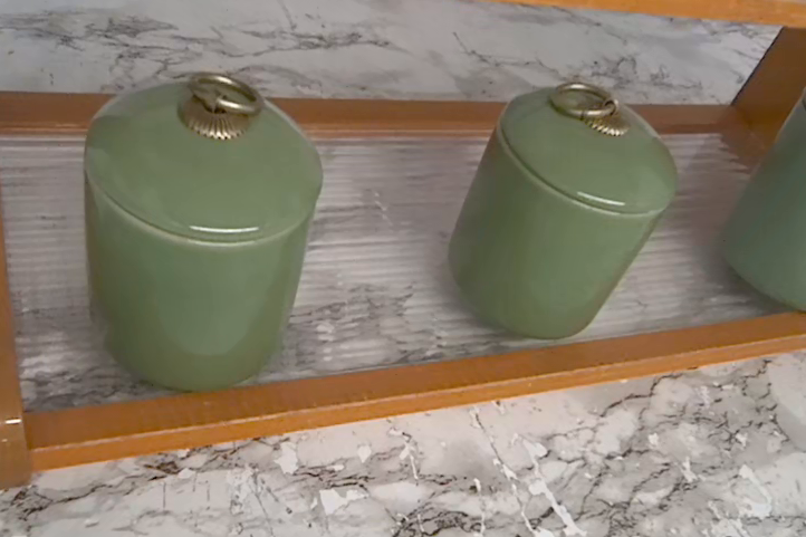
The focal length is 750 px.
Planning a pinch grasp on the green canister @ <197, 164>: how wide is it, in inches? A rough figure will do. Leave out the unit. 3
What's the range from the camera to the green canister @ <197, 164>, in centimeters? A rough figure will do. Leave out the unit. 22
